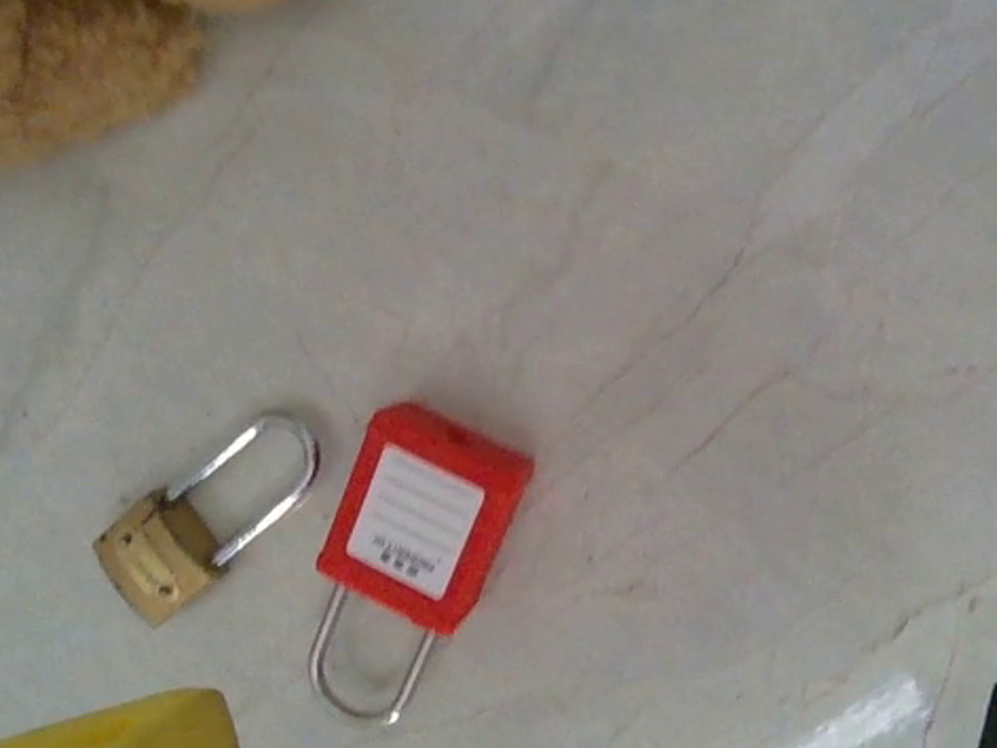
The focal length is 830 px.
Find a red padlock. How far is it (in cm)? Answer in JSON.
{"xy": [434, 489], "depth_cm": 19.6}
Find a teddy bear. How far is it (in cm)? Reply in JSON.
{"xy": [68, 11], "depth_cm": 18.7}
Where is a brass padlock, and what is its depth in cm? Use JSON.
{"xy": [163, 556], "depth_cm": 22.2}
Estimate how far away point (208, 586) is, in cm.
23.5
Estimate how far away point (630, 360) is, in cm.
20.3
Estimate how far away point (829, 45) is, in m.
0.184
